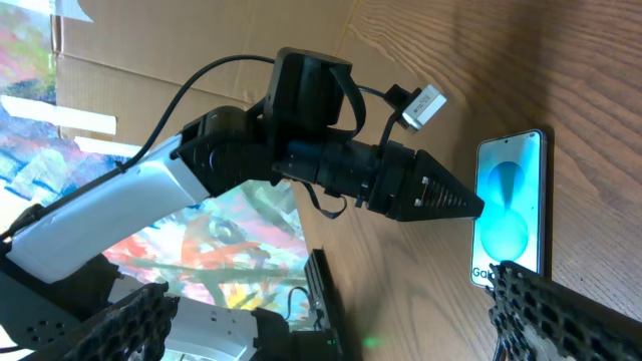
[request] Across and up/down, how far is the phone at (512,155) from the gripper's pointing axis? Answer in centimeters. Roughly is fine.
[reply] right: 18 centimeters, down: 3 centimeters
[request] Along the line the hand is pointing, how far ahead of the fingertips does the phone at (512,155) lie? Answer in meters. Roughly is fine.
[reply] roughly 0.21 meters
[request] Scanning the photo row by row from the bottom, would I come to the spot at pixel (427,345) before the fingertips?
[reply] yes
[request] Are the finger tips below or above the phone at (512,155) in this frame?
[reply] below
